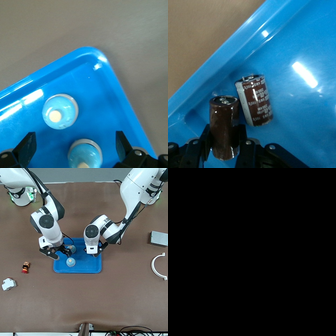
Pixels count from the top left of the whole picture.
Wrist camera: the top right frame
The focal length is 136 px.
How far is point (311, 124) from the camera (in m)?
0.152
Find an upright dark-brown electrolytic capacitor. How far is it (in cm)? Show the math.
Pixel: (223, 128)
Edges: (224, 95), (224, 160)
Size in the image = 160 − 95 = 65 px
Actual size ≈ 6.5 cm
Distance = focal length × actual size ÷ size in the image = 136 × 6.5 ÷ 65 = 13.6 cm
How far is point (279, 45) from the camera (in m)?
0.135
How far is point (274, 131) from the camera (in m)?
0.161
